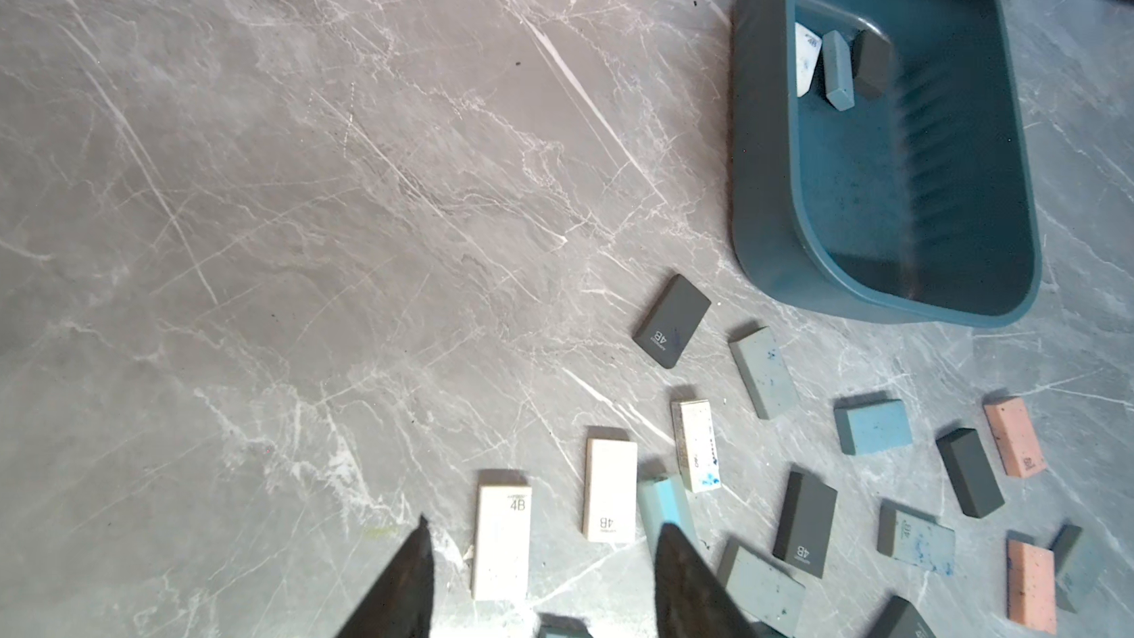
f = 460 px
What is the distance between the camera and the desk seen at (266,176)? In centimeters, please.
Roughly 22.0 centimeters from the viewpoint.
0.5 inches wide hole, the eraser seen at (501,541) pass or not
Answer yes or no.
No.
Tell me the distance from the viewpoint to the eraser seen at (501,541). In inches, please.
Maybe 8.1 inches.
